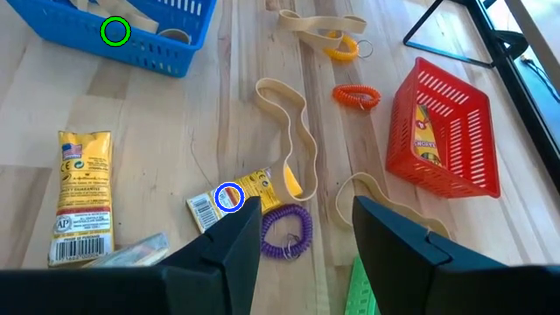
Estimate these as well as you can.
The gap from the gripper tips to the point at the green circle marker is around 224 millimeters.
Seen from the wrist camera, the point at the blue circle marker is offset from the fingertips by 58 millimeters left.
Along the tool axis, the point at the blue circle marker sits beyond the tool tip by 114 millimeters.
